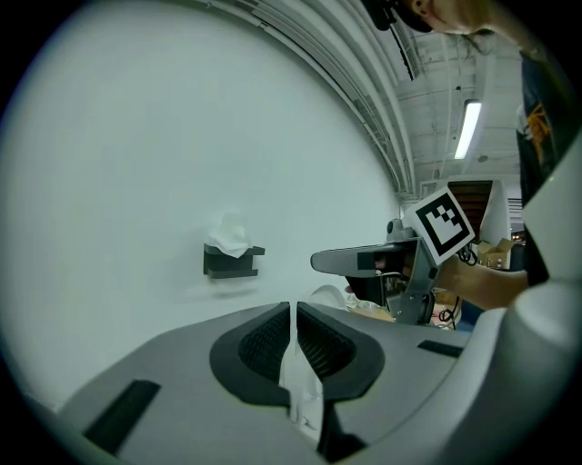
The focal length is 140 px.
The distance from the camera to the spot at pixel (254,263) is 50.3 cm.
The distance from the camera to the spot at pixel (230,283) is 43.8 cm.
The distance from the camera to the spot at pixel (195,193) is 35.8 cm.
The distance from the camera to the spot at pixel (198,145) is 34.7 cm.
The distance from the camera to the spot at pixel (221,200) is 41.6 cm.
